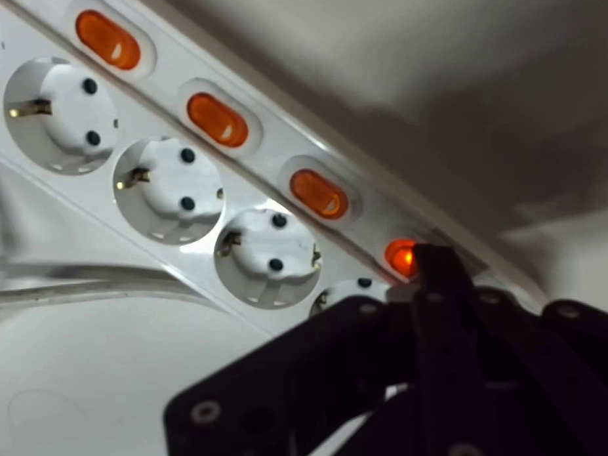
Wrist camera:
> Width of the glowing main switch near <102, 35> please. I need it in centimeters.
about 1.1 centimeters
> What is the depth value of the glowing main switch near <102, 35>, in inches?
about 5.9 inches
